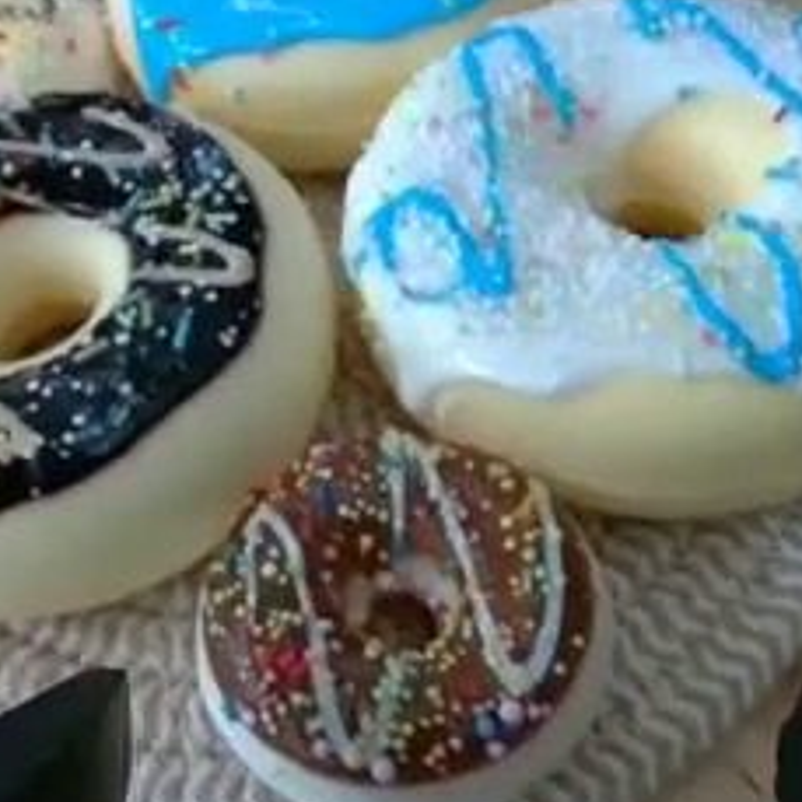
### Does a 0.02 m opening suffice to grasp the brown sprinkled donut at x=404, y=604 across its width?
Nope

